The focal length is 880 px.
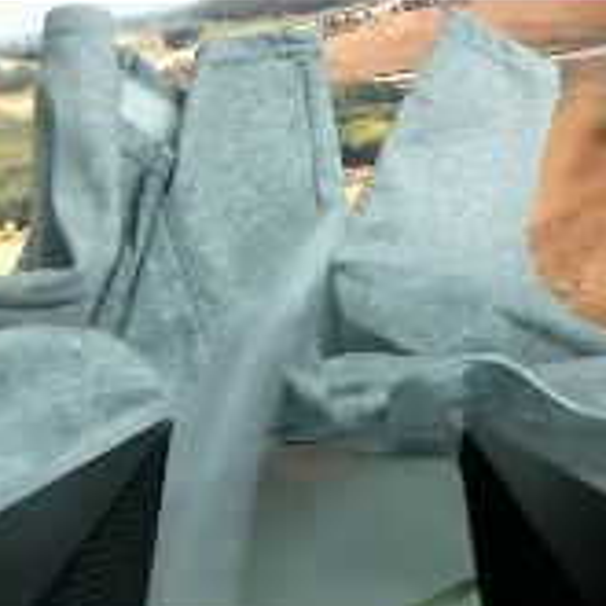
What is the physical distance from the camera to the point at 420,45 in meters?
0.659

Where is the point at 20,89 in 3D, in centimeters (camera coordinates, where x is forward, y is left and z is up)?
(51.8, 16.6, 12.5)

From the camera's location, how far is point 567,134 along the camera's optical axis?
72.0cm

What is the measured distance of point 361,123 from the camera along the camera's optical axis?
2.069ft

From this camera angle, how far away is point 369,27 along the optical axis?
2.092 feet

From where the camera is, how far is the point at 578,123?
72.6cm

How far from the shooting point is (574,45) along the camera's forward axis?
729mm

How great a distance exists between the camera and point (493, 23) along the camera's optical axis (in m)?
0.690

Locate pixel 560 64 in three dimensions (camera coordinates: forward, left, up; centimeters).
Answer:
(72.0, -20.8, 19.3)

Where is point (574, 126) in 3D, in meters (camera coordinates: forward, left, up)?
(0.725, -0.221, 0.144)

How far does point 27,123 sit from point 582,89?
45.0cm

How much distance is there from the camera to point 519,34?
27.63 inches

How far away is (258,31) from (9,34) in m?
0.165

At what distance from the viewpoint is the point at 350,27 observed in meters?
0.630
